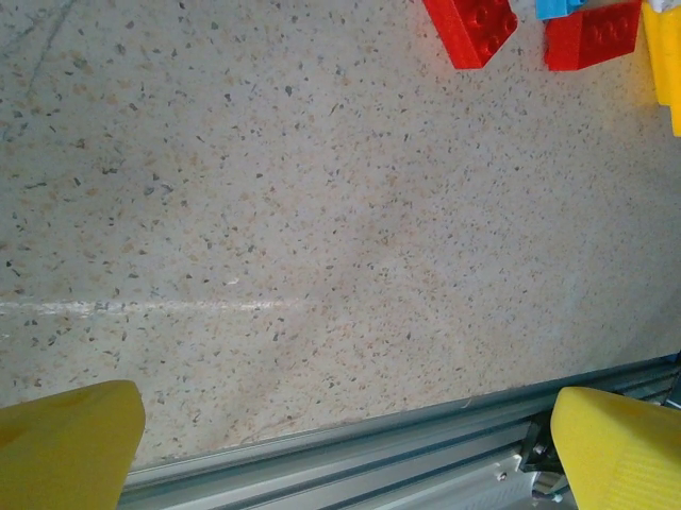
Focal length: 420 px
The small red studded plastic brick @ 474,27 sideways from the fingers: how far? 6.1 centimetres right
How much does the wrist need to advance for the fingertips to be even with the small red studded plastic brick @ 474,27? Approx. 16.4 centimetres
